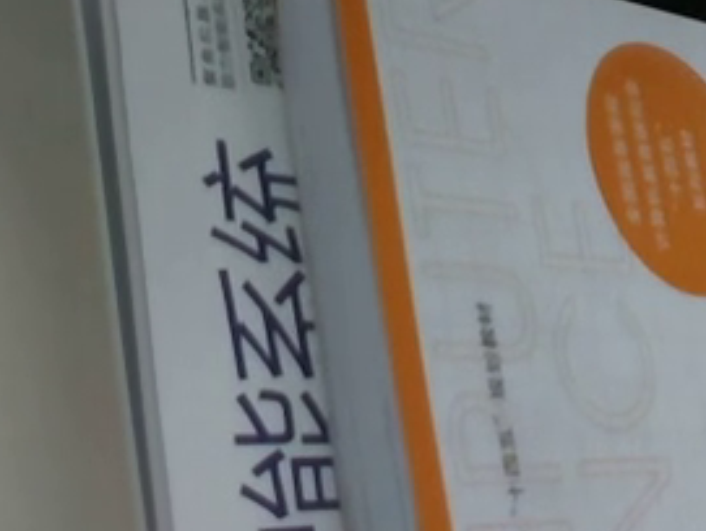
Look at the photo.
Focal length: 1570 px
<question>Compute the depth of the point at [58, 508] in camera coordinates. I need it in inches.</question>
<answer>11.6</answer>
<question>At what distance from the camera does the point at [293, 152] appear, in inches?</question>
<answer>11.2</answer>
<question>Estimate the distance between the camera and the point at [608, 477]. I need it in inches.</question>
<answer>11.2</answer>
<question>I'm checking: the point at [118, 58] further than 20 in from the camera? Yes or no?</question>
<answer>no</answer>
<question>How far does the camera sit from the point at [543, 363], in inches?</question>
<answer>11.1</answer>
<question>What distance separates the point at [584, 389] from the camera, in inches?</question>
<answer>11.3</answer>
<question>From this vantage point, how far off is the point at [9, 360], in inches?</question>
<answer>11.8</answer>
